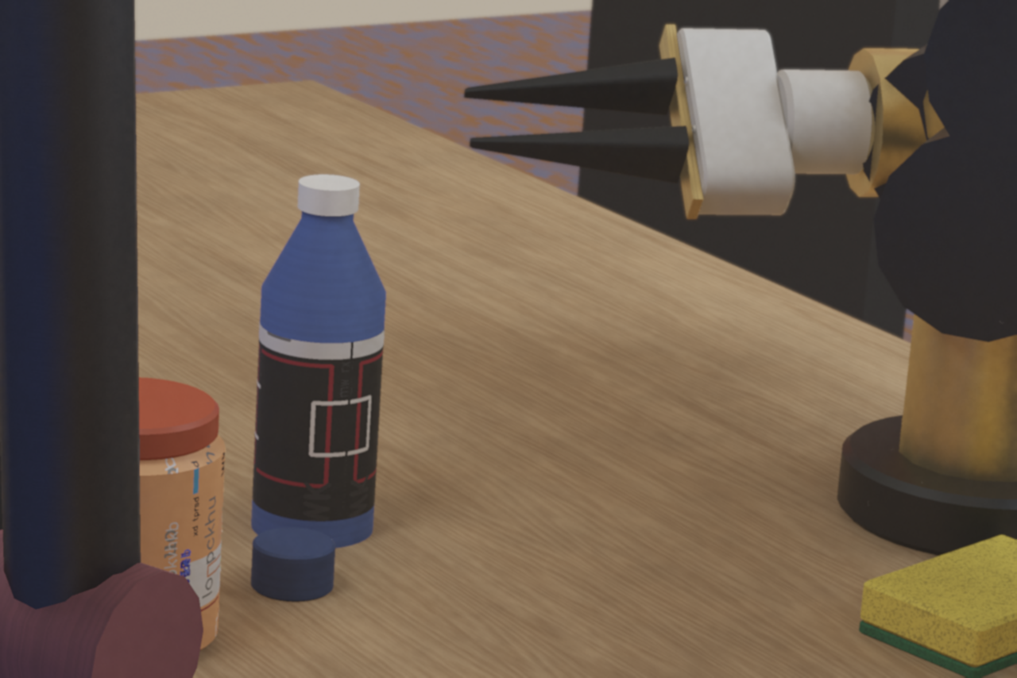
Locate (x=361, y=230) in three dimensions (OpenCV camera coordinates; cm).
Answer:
(-10.1, -7.5, 210.9)

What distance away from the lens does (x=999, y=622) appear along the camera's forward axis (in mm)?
1437

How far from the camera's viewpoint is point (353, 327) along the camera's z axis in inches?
59.38

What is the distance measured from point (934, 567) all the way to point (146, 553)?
393 millimetres

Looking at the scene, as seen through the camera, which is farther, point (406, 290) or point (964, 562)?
point (406, 290)

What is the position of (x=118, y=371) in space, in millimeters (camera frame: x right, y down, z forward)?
(-130, 11, 1025)

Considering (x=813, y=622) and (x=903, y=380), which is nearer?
(x=813, y=622)

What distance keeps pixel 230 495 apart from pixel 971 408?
1.275ft

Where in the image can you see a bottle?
[319,373]

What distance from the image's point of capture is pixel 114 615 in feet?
3.40

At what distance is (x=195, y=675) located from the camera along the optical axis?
1.38m

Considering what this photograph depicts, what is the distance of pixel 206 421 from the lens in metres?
1.37

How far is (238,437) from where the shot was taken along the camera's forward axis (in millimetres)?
1689

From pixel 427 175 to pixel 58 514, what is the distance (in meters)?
1.25

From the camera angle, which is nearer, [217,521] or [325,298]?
[217,521]

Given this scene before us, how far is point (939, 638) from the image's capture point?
1.44 metres

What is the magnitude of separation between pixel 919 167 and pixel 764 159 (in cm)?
15.9

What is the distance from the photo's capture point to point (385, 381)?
70.86 inches
